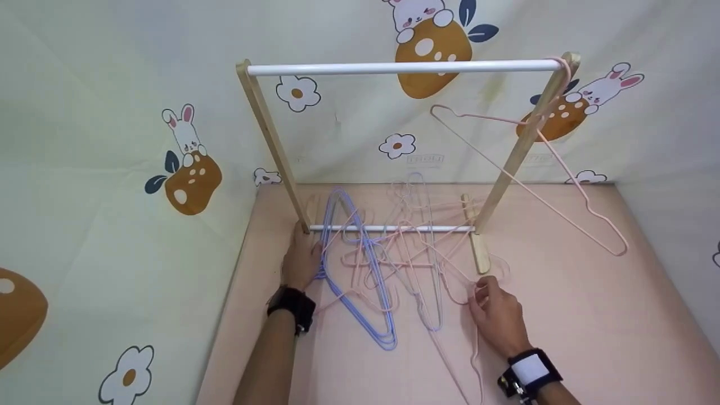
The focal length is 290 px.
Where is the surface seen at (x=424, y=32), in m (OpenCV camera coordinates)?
(0.097, -0.270, 0.474)

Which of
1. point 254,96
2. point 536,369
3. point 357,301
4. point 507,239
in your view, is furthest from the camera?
point 507,239

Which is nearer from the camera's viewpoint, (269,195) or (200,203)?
(200,203)

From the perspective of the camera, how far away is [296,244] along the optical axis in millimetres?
662

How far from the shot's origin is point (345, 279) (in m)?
0.685

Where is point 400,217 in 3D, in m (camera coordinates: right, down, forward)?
(0.095, 0.044, 0.776)

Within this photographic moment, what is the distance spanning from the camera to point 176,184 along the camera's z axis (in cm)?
50.3

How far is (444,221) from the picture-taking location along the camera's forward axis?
765 mm

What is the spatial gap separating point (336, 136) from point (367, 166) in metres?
0.123

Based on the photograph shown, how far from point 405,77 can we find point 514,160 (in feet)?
0.796

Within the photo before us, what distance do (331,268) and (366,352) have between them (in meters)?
0.200

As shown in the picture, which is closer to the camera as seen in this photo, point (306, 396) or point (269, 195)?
point (306, 396)

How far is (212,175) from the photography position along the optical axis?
585 millimetres

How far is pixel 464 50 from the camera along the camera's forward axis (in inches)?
17.98

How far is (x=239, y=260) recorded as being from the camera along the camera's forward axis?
723 mm

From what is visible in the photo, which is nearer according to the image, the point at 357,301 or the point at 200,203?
the point at 200,203

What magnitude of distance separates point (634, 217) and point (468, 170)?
0.434 meters

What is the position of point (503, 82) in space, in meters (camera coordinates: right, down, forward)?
(0.258, -0.219, 0.546)

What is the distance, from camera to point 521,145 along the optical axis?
1.610 ft

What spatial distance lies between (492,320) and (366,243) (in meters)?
0.306

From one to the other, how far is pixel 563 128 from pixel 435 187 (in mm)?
324

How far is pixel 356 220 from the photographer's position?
72.9 centimetres

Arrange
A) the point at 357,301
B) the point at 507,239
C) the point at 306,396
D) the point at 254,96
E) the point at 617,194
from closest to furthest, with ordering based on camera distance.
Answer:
the point at 254,96
the point at 306,396
the point at 357,301
the point at 507,239
the point at 617,194
